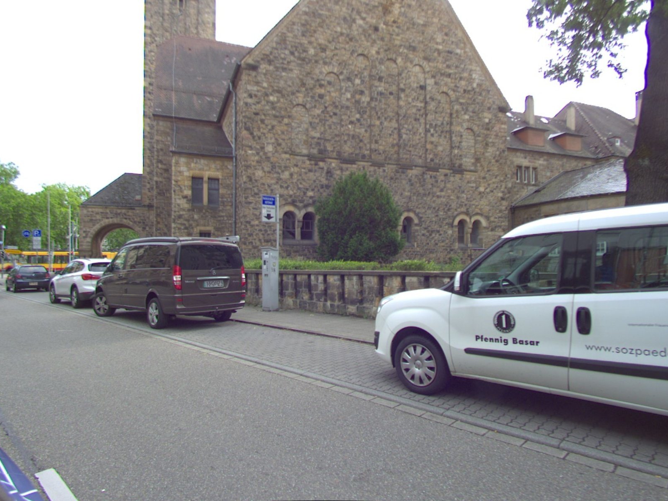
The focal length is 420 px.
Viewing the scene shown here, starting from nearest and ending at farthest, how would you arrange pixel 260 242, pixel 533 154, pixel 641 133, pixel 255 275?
pixel 641 133
pixel 255 275
pixel 260 242
pixel 533 154

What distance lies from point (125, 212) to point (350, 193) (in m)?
29.9

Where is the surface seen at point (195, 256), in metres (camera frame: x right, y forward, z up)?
(-2.96, 8.82, -0.13)

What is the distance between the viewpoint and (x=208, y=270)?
897 centimetres

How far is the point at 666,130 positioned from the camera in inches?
376

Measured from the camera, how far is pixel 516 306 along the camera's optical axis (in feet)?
12.3

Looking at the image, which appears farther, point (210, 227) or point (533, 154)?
point (533, 154)

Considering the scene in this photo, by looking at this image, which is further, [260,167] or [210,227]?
[210,227]

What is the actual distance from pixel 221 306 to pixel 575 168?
31.1m

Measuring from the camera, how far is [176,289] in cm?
852

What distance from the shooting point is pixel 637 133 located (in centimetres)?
1004

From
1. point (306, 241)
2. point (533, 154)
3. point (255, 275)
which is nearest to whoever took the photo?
point (255, 275)

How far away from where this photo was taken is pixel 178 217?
2091 cm

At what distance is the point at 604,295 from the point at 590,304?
0.12m

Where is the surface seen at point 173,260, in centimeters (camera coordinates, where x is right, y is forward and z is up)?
(-331, 851, -20)

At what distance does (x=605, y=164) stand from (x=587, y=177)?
182cm

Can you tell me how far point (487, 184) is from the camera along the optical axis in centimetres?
2525

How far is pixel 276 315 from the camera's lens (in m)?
10.7

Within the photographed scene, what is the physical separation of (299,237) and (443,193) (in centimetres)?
905

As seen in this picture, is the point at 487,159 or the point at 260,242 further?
the point at 487,159

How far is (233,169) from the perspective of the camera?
71.4 ft

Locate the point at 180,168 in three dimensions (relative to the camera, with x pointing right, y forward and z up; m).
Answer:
(-7.82, 21.01, 4.04)

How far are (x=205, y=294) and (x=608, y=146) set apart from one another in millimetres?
33930
